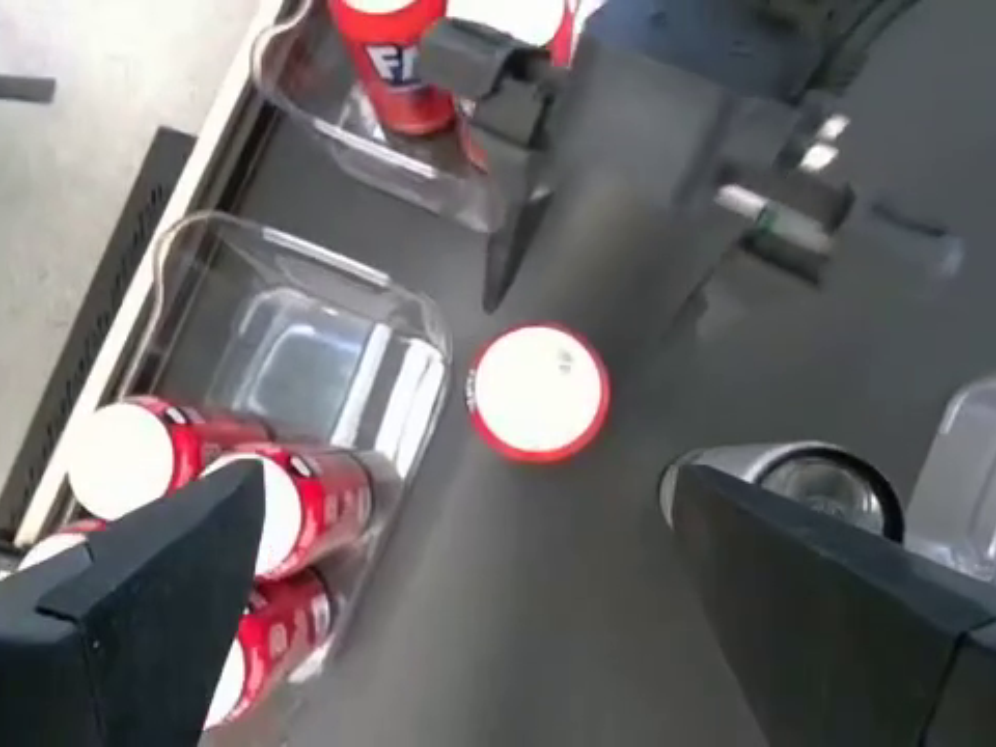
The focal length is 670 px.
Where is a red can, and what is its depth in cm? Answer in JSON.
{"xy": [318, 480], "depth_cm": 32.4}
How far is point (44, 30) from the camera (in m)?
1.49
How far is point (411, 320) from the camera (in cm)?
43.7
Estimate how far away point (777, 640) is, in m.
0.08
